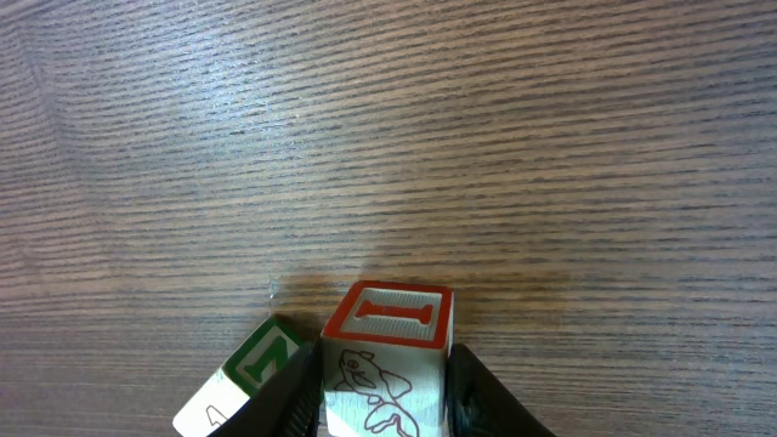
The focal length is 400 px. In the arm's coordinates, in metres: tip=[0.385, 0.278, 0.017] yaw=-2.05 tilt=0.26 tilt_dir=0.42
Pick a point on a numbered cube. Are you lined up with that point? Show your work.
Numbered cube: at (386, 335)
Spot straight below the gripper: (384, 361)
Offset right in the image: about 0.001 m
Offset up in the image: about 0.007 m
Image right, in the arm's axes = (cos(yaw), sin(yaw)) = (cos(-2.05), sin(-2.05)) = (-0.461, -0.887)
Image up, in the arm's axes = (-sin(yaw), cos(yaw)) = (0.887, -0.461)
Move = offset right * image right + offset up * image up = 0.001 * (-0.461, -0.887) + 0.007 * (0.887, -0.461) = (0.006, -0.004) m
New position = tip + move = (0.385, 0.278) + (0.006, -0.004) = (0.391, 0.274) m
Length of the move = sqrt(0.006^2 + (-0.004)^2) = 0.007 m
Lined up (within 0.02 m)? 0.007 < 0.02, so yes
